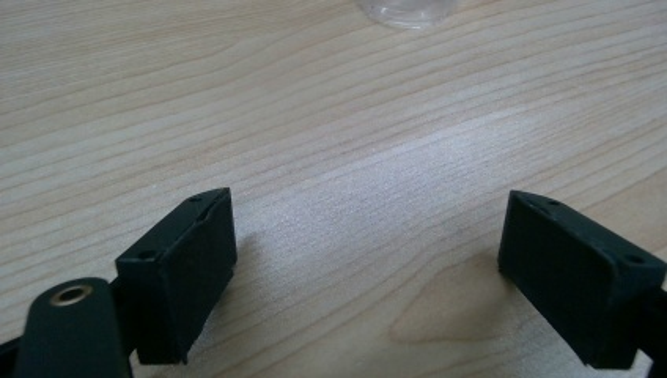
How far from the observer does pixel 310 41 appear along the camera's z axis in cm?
14.7

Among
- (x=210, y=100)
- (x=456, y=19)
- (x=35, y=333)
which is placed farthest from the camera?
(x=456, y=19)

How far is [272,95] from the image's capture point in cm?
13.2

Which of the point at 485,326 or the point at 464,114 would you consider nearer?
the point at 485,326

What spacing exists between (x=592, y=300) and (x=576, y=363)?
38mm

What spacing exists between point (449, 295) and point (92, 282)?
0.085 m

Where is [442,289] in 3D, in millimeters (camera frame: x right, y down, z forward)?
(31, 28, 97)

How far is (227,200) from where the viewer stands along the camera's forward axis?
0.085 metres

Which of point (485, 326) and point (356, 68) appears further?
point (356, 68)

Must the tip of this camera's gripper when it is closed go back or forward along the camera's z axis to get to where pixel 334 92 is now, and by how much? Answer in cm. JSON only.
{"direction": "forward", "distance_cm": 2.0}

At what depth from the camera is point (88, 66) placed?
0.461 feet

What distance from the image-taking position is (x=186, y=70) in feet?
0.457

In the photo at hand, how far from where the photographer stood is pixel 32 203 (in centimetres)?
11.0

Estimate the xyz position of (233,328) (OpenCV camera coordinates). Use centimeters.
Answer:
(-2.7, 3.8, 9.2)

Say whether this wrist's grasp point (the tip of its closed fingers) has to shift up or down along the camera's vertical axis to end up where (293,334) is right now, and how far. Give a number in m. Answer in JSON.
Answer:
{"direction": "down", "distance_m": 0.032}

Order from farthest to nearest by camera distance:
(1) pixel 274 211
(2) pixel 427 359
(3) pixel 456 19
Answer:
(3) pixel 456 19
(1) pixel 274 211
(2) pixel 427 359

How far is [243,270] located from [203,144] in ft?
0.162

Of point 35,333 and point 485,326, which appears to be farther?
point 485,326

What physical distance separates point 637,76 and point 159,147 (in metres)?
0.188

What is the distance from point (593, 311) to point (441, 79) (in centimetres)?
9.9

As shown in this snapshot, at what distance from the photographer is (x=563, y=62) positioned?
5.55 inches

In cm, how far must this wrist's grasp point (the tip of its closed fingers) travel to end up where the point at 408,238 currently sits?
1.8

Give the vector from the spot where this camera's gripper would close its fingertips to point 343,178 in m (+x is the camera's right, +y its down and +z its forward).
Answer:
(-0.006, -0.011, 0.001)

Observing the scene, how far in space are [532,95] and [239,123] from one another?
0.113 metres

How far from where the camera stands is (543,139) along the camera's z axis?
12.2cm

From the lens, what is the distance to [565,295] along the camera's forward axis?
6.9cm

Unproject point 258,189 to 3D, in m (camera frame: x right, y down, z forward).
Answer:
(-0.025, 0.000, 0.113)
